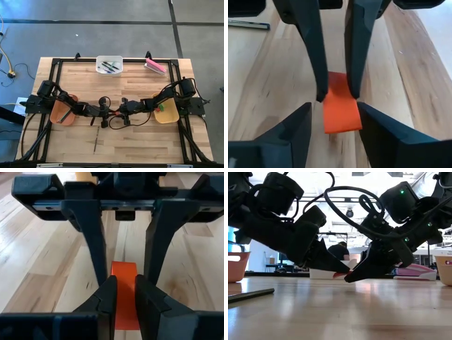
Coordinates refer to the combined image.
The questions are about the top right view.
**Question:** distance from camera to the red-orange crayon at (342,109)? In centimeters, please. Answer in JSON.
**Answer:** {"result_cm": 9.0}

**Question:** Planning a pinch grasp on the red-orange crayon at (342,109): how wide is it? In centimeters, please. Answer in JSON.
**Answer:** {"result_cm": 1.9}

